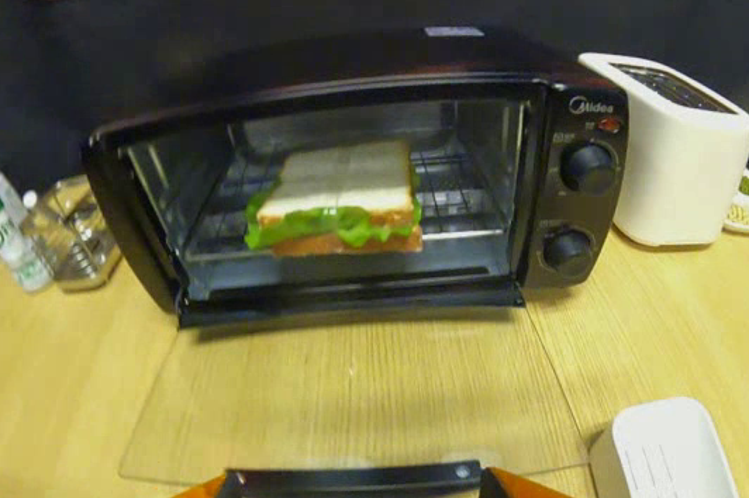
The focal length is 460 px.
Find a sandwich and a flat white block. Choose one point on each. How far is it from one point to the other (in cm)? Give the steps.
Sandwich: at (338, 199), depth ≈ 27.3 cm
Flat white block: at (669, 469), depth ≈ 17.4 cm
Offset across the image ≈ 23.5 cm
Depth offset = 27.3 - 17.4 = 9.9 cm
Straight-line distance = √(offset across the image² + depth offset²) = √(23.5² + 9.9²) = 25.5 cm
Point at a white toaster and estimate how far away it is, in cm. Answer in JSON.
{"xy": [675, 149], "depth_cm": 26.5}
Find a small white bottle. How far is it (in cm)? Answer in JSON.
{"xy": [3, 220], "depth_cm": 35.0}
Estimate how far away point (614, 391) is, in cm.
25.7
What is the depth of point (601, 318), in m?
0.305
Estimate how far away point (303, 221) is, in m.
0.268
